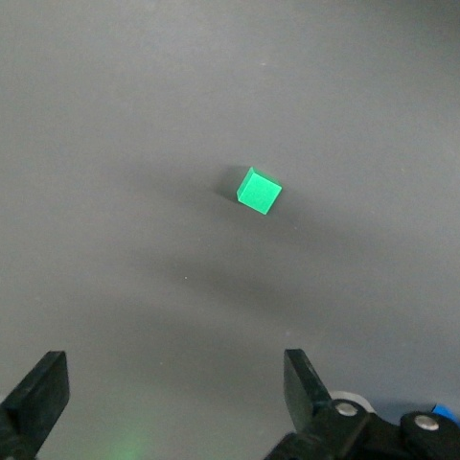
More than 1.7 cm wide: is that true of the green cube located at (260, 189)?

yes

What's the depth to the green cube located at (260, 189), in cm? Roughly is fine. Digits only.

41

